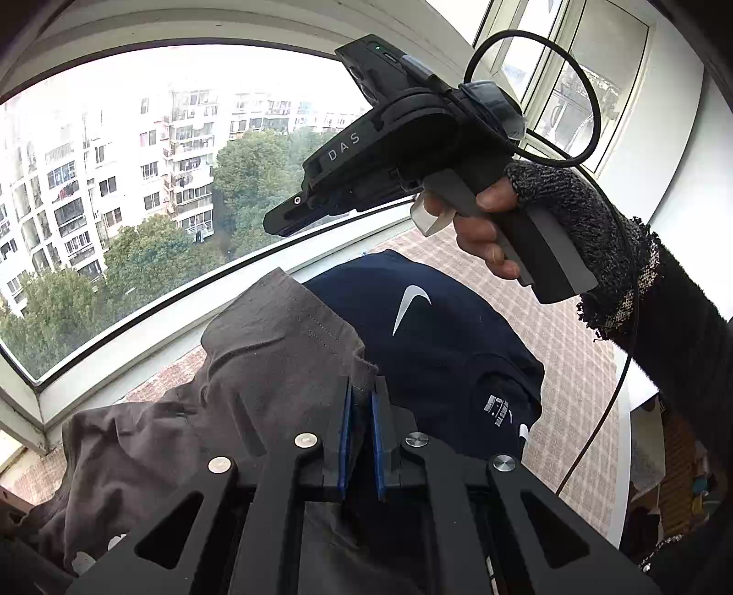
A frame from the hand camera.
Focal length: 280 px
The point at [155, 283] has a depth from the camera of 11 inches.
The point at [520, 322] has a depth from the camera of 20 inches.
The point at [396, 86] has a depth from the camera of 5 inches.
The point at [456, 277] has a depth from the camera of 21 inches.
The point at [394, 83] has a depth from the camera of 5 inches.
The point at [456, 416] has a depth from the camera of 7 inches.
